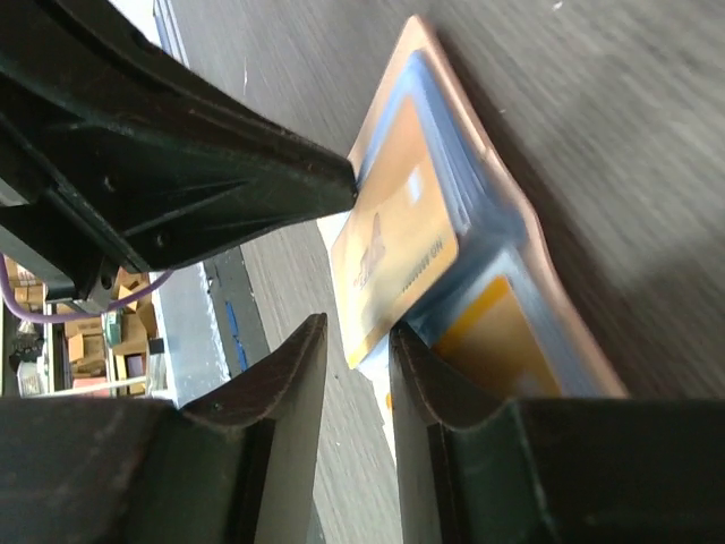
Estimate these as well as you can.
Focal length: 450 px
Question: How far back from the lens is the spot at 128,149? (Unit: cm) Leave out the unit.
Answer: 13.0

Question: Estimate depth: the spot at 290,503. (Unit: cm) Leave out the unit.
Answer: 7.8

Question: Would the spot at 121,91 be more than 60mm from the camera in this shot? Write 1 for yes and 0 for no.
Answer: 1

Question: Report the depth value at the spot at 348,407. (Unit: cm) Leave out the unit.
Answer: 20.7

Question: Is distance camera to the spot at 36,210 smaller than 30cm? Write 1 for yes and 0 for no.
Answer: 1

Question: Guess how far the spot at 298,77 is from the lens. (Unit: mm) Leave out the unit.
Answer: 222

